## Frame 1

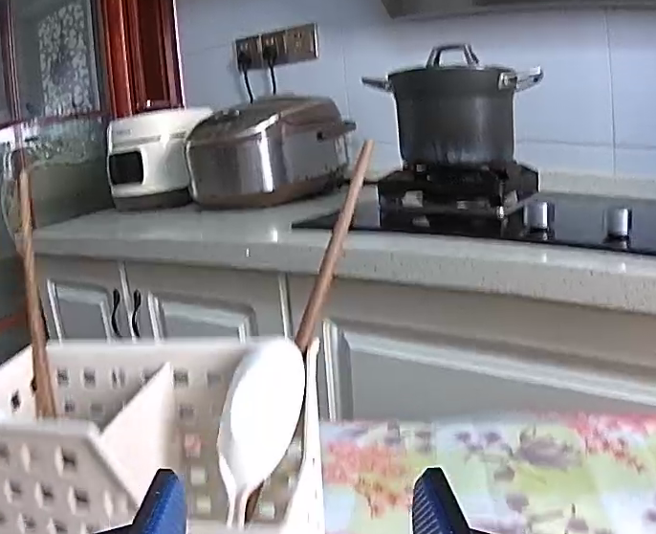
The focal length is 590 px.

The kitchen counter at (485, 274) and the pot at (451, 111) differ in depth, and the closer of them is the kitchen counter.
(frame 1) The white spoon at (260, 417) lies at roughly twenty-three centimetres from the camera.
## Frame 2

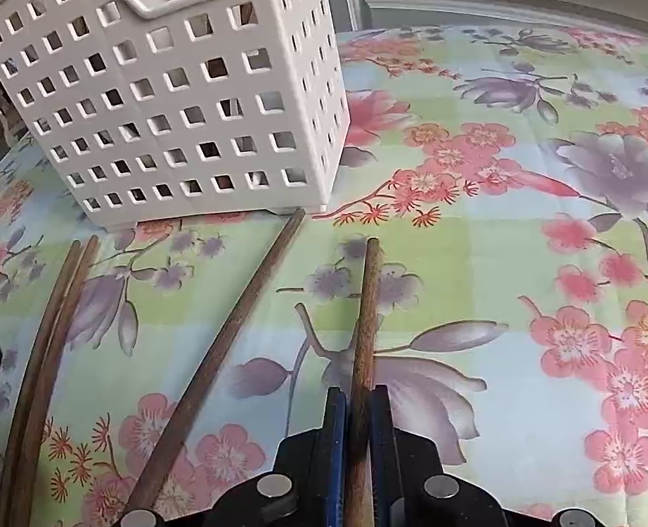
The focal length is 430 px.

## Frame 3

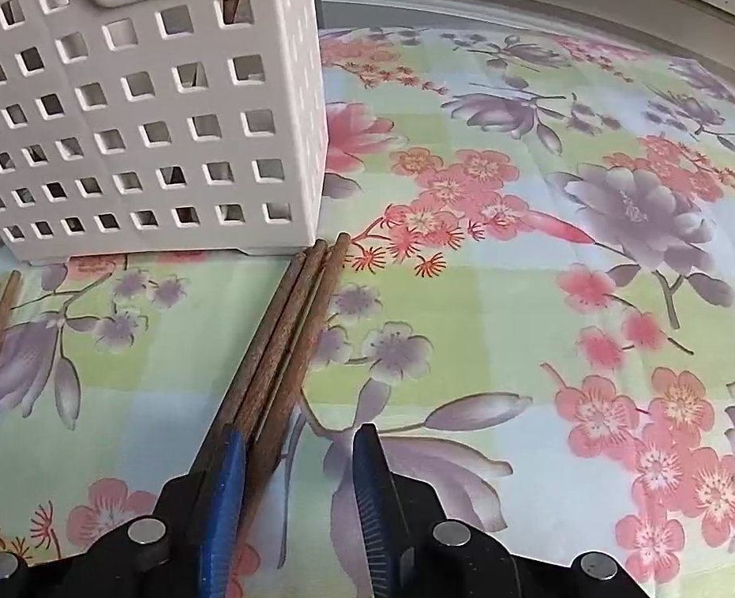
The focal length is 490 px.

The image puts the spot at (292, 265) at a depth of eighteen centimetres.
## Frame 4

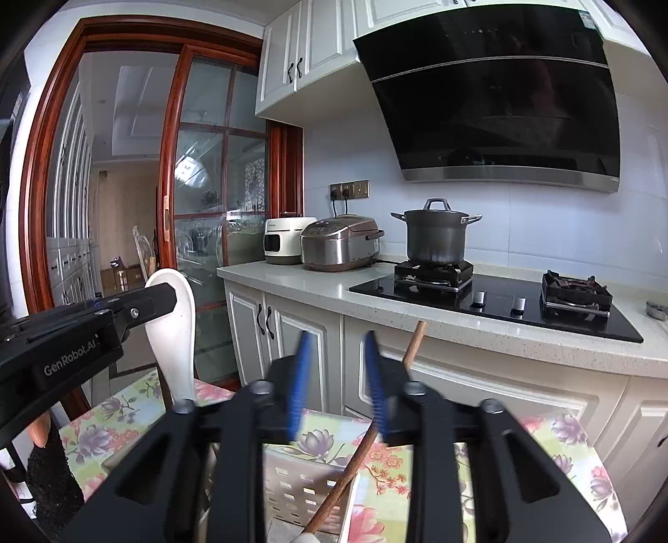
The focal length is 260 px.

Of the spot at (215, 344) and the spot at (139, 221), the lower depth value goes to the spot at (215, 344).
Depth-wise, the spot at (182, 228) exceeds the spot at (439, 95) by forty-seven centimetres.
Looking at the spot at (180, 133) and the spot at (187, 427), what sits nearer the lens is the spot at (187, 427).
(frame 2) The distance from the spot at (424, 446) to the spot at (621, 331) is nine centimetres.
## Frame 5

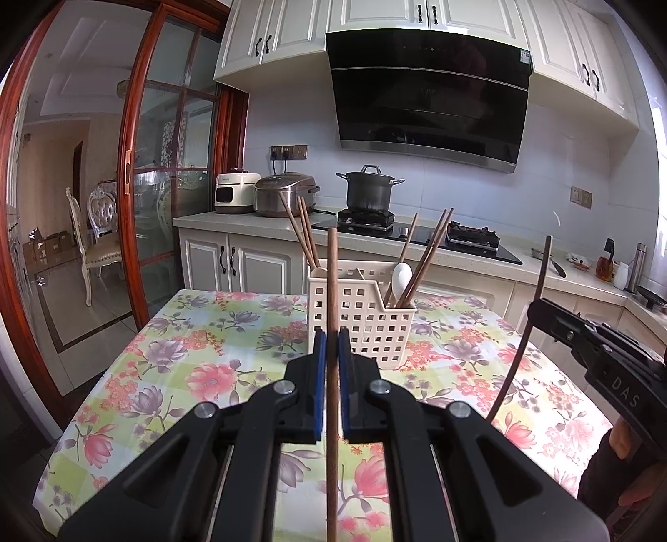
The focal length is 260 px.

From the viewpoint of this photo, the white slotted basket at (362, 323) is thirty-three centimetres away.
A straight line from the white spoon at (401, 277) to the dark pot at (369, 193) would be seventy-two centimetres long.
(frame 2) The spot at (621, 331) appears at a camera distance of thirteen centimetres.
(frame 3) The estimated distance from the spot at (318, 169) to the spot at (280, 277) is five centimetres.
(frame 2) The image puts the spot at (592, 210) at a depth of sixteen centimetres.
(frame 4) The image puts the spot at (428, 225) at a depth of seventy centimetres.
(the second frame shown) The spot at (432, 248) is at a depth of seventeen centimetres.
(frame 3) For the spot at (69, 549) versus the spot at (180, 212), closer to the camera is the spot at (69, 549).
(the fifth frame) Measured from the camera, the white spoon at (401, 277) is thirty-seven centimetres away.
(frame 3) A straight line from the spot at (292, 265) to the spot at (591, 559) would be fourteen centimetres long.
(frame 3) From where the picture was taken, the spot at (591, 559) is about seven centimetres away.
